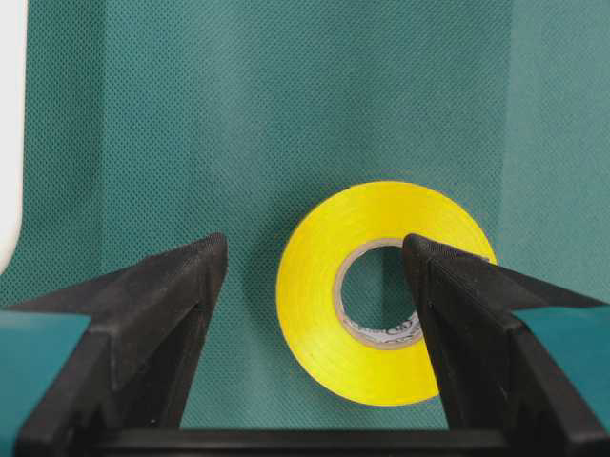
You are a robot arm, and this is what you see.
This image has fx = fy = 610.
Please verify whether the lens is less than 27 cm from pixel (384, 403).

Yes

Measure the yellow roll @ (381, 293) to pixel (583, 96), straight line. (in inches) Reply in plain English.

Straight-line distance, the yellow roll @ (381, 293) to pixel (583, 96): 4 in.

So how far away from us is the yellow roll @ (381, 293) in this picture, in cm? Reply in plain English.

The camera sees the yellow roll @ (381, 293) at a depth of 22 cm.

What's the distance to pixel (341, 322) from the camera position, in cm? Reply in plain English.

Pixel (341, 322) sits 21 cm from the camera.

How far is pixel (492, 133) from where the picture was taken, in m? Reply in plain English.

The estimated depth of pixel (492, 133) from the camera is 0.22 m.

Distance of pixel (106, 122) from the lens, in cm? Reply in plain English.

The camera sees pixel (106, 122) at a depth of 21 cm.

